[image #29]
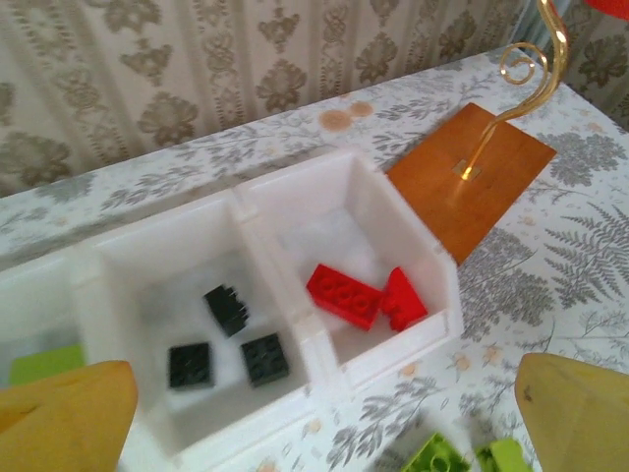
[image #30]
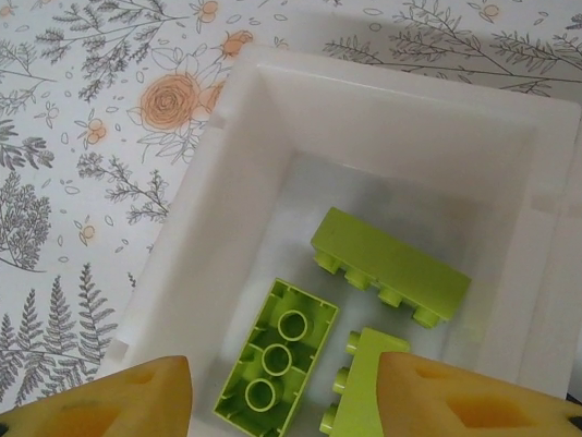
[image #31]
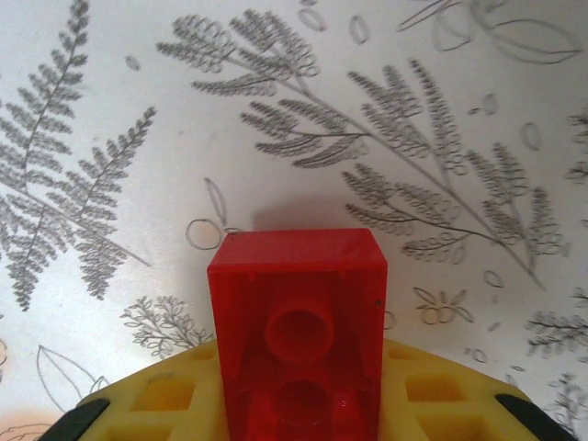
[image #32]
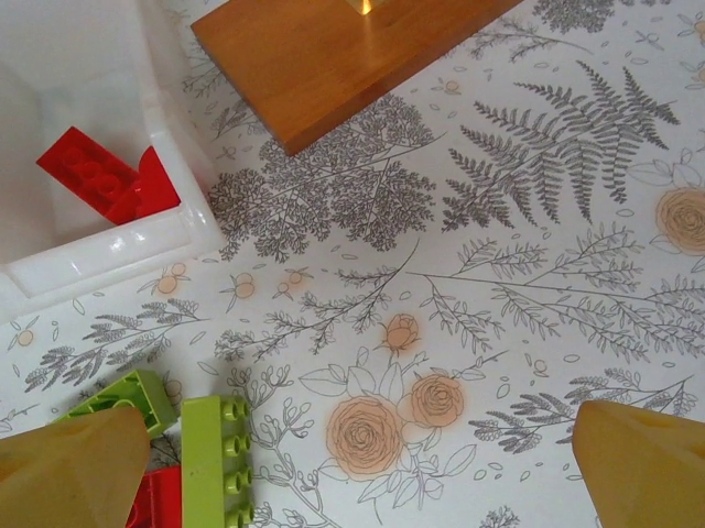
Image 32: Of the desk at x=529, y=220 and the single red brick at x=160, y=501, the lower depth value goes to the single red brick.
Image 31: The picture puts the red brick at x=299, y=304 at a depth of 0.061 metres.
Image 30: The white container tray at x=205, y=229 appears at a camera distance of 0.159 metres.
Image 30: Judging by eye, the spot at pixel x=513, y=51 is 0.227 metres from the camera.
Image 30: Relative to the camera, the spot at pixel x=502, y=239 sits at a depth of 0.138 metres.
